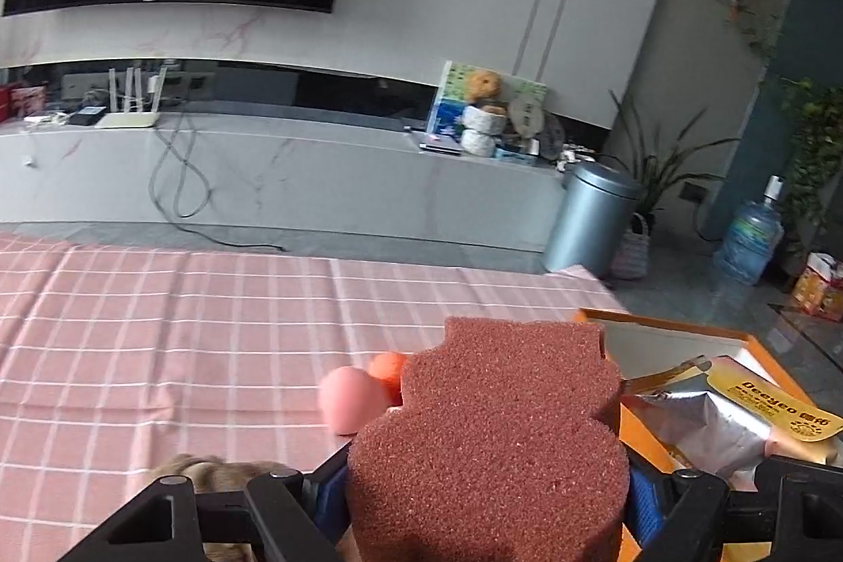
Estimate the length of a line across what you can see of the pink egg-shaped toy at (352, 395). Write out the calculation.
Real size ≈ 5.0 cm
Endpoints: (323, 417), (376, 378)
Apparent size = √((376 − 323)² + (417 − 378)²) = 66 px
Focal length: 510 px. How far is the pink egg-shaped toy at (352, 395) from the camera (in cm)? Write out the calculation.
Distance from the camera = focal length × real size / apparent size = 510 × 5.0 / 66 = 38.6 cm
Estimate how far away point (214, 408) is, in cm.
35.1
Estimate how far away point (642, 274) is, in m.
1.896
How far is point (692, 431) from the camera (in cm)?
18.5
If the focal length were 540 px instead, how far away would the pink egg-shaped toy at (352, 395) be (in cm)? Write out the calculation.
Distance from the camera = focal length × real size / apparent size = 540 × 5.0 / 66 = 40.9 cm
